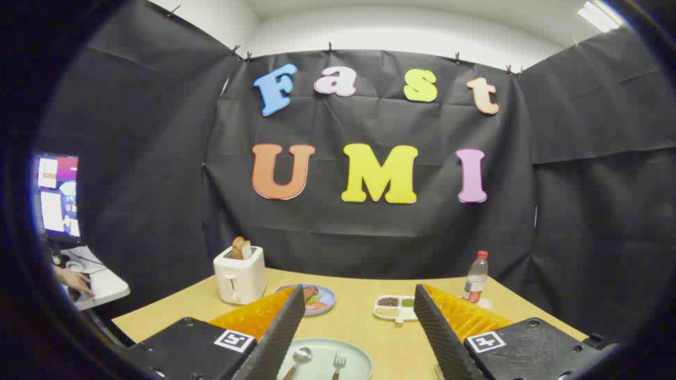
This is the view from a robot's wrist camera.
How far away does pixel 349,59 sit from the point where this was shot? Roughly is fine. 110 centimetres
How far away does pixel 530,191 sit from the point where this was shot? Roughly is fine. 82 centimetres
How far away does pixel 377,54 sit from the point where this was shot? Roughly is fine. 108 centimetres
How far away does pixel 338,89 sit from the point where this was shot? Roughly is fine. 108 centimetres
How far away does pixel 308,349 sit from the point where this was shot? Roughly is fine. 36 centimetres
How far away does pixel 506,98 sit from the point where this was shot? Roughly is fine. 90 centimetres
